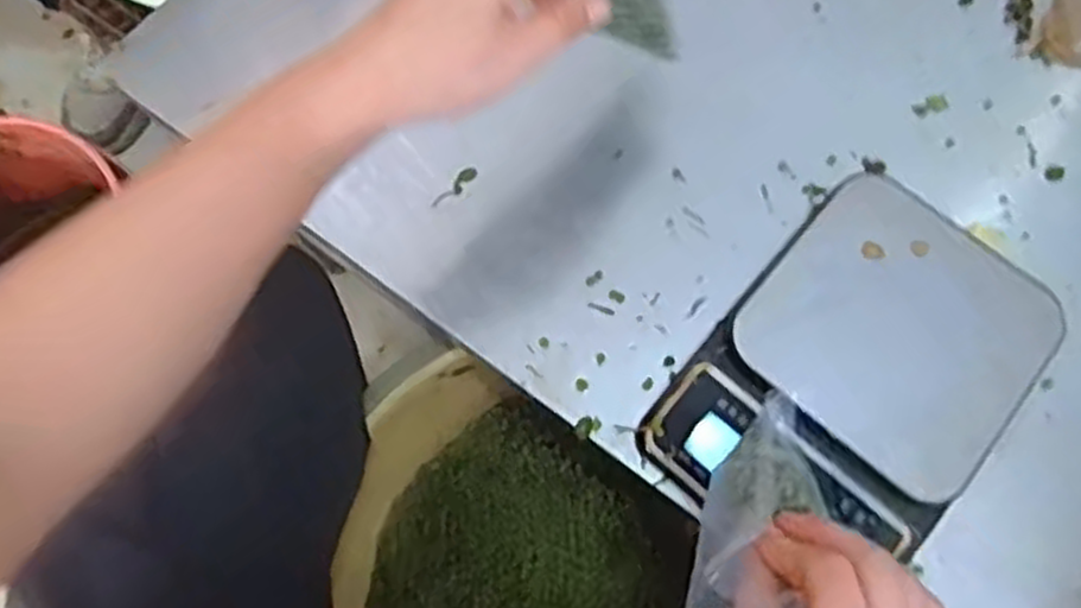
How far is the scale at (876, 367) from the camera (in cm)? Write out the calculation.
Endpoints: (928, 203), (694, 504)
Actual size ≈ 21.8 cm
Size in the image = √((928 − 694)² + (504 − 203)²) = 381 px
Focal length ≈ 910 px
Depth = focal length × actual size ÷ size in the image = 910 × 21.8 ÷ 381 = 52.1 cm
